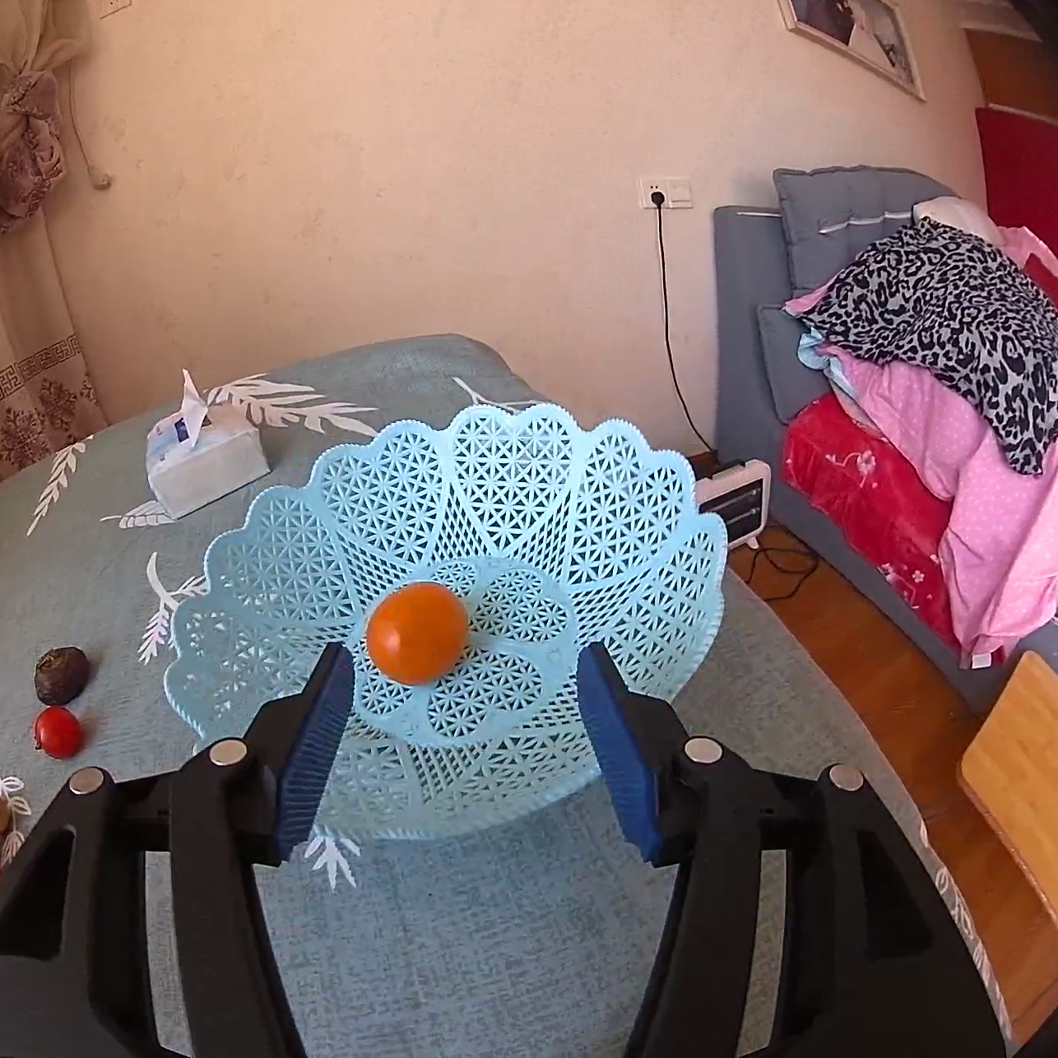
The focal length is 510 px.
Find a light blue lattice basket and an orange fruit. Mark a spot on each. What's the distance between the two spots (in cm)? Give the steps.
Light blue lattice basket: at (631, 499), depth ≈ 21.0 cm
Orange fruit: at (417, 631), depth ≈ 18.7 cm
Offset in the image plane ≈ 10.3 cm
Depth offset = 21.0 − 18.7 = 2.3 cm
Straight-line distance = √(offset in the image plane² + depth offset²) = √(10.3² + 2.3²) = 10.6 cm
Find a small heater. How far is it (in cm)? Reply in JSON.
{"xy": [733, 495], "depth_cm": 115.0}
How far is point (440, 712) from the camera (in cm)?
18.9
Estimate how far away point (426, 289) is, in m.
1.109
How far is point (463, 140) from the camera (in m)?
0.931
